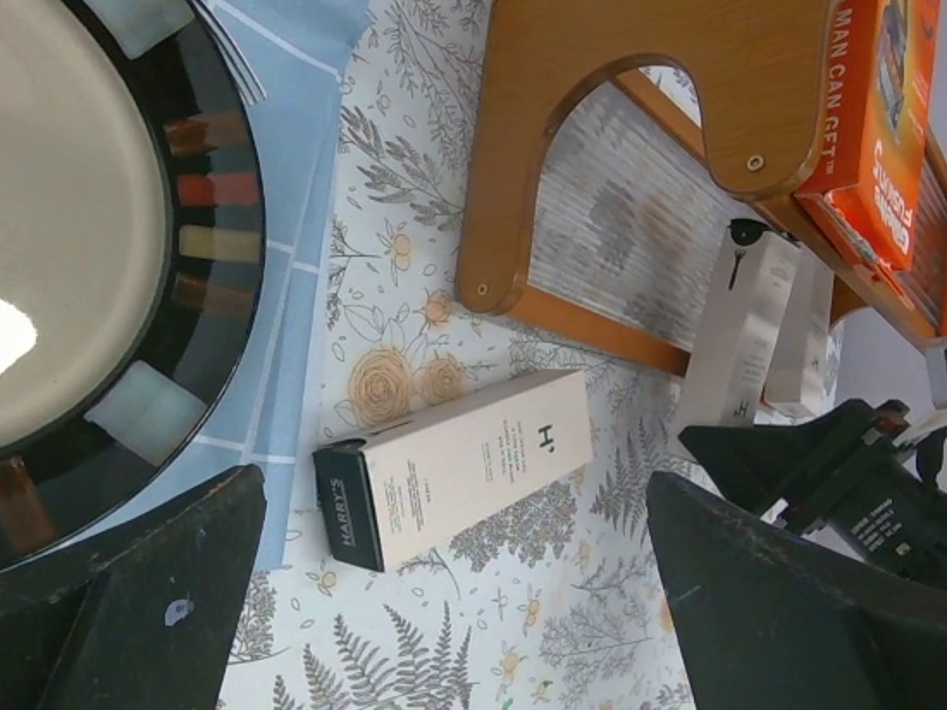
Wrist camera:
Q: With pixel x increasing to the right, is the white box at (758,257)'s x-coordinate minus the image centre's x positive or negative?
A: positive
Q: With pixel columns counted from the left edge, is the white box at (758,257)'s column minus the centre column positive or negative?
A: positive
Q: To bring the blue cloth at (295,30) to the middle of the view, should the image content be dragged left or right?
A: right
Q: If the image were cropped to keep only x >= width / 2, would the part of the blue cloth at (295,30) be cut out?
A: yes
